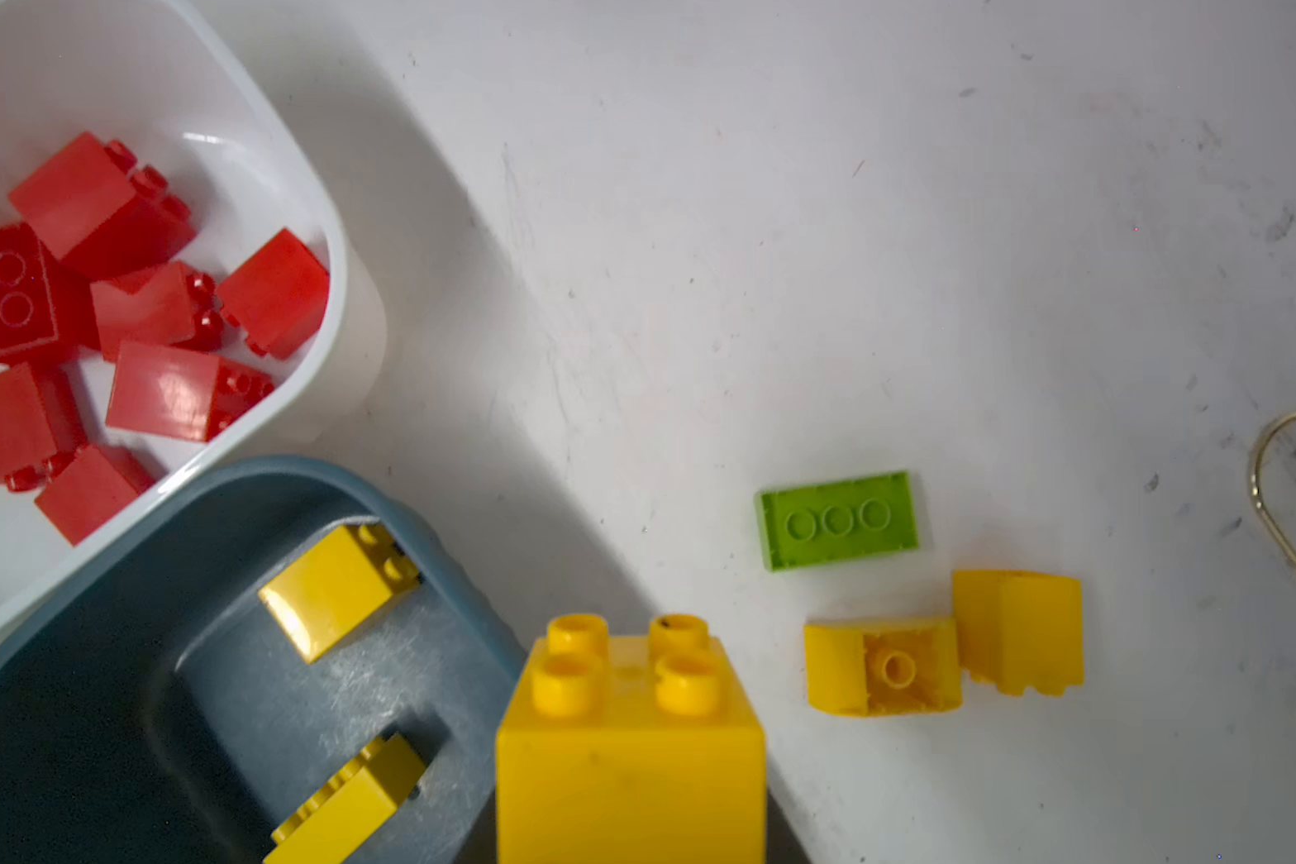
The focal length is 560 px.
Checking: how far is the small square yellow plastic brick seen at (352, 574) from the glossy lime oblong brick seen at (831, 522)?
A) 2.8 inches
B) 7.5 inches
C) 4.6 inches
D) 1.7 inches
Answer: B
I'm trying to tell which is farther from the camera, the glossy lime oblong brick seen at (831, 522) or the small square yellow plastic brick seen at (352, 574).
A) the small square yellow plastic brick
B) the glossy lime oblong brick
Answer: B
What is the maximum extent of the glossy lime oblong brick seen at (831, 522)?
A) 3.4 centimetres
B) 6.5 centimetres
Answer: B
